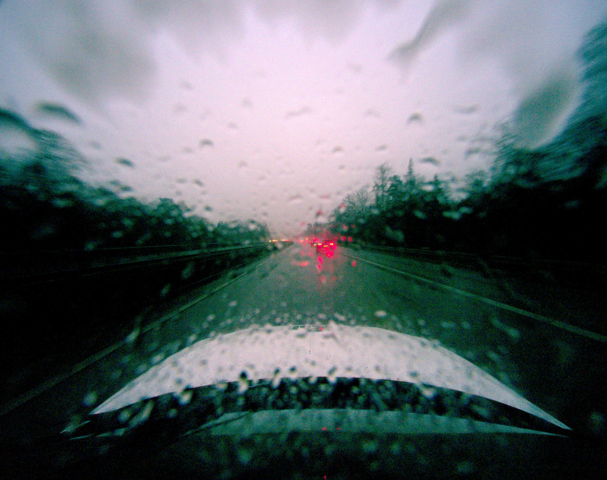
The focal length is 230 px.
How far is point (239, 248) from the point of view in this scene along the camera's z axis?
17.8 m

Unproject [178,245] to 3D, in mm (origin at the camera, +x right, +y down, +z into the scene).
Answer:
(-5019, 241, 8793)

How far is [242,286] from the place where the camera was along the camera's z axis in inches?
292

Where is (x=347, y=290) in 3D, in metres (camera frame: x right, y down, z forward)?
(1.15, 1.50, 6.60)

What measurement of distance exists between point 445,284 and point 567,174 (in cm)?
1659

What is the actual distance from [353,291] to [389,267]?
6.30 m

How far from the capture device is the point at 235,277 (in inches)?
364

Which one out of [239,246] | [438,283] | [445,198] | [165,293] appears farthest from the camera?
[445,198]

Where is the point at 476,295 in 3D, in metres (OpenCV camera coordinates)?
(4.47, 1.48, 6.03)

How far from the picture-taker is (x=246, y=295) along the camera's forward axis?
6.25m

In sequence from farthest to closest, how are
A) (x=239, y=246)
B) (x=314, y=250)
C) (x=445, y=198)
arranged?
(x=445, y=198) > (x=314, y=250) > (x=239, y=246)

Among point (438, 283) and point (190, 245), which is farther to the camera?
point (190, 245)

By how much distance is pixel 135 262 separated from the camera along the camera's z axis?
721cm

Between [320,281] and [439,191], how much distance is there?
56.7m

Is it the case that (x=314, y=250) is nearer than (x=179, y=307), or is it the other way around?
(x=179, y=307)

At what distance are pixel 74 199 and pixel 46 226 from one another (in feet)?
14.6

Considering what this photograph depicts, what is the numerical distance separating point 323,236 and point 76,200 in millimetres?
31620

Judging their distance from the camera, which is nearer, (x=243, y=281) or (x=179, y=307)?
(x=179, y=307)

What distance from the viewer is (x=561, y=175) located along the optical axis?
51.5 ft

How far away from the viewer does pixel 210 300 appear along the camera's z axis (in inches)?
228

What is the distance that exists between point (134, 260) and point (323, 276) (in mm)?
6463

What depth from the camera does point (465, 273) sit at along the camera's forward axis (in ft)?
41.5

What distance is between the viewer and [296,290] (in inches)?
265
